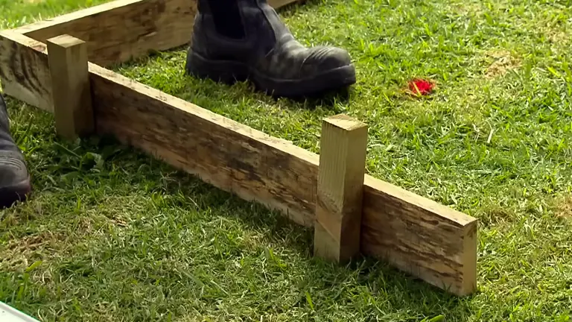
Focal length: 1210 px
In this image, which is closer: the upright wooden peg @ (340,188) or the boot sole @ (266,82)?
the upright wooden peg
Which is farther from the spot the photo was taken from, the point at (450,244) or the point at (67,161)?
the point at (67,161)
What distance is the boot heel @ (215,68) from the camera at?
2.19 meters
Would the point at (535,83) be more than 4 meters from the camera in this shot? Reply YES or NO.
NO
